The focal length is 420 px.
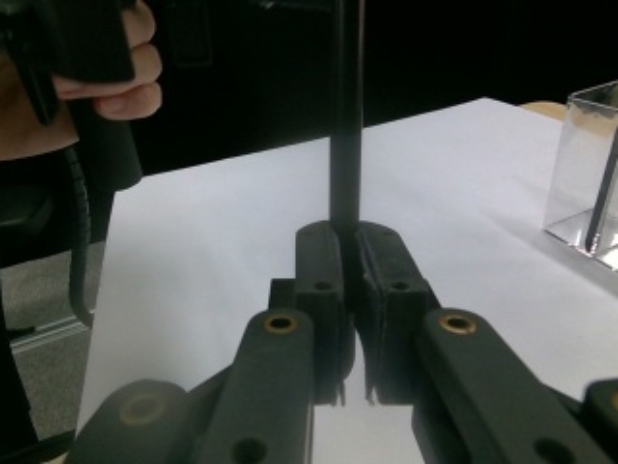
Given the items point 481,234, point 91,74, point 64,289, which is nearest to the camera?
point 91,74

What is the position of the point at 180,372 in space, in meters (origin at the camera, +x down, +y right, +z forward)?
(0.082, -0.075, 0.245)

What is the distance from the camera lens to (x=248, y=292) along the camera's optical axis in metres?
0.30

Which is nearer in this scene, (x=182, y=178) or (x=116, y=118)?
(x=116, y=118)

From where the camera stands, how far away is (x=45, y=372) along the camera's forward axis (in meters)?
1.25

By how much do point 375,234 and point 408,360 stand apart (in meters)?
0.02

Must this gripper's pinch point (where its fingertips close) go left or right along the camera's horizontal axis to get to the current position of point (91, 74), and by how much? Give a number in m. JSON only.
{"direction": "left", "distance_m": 0.057}

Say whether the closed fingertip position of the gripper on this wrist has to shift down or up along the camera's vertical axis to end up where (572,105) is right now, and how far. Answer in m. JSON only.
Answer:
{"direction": "up", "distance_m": 0.085}

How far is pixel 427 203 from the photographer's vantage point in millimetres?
365

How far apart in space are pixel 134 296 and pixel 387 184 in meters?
0.24

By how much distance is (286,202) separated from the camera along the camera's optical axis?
0.40m

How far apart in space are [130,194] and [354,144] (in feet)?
1.44

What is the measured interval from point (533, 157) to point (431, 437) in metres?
0.41

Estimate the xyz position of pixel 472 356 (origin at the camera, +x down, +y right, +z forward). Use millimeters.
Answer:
(18, 24, 61)

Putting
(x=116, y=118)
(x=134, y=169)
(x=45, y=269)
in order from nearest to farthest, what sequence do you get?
(x=116, y=118) < (x=134, y=169) < (x=45, y=269)

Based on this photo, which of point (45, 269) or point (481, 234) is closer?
point (481, 234)

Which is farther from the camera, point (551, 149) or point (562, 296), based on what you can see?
point (551, 149)

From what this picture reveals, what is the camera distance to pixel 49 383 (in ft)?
3.96

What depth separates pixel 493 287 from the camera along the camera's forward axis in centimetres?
27.1

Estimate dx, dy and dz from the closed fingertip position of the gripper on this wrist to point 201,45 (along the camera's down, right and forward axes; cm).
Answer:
(-8.4, -5.3, 6.0)

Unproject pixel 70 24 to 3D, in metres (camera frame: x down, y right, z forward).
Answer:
(-0.043, -0.050, 0.086)

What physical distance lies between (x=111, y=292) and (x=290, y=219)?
0.16 metres

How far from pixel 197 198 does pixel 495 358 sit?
1.318ft

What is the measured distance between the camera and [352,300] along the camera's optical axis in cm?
8.8

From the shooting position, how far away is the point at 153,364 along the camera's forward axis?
0.25 meters

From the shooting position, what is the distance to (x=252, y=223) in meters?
0.38

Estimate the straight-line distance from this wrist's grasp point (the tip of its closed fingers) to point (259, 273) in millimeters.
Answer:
207
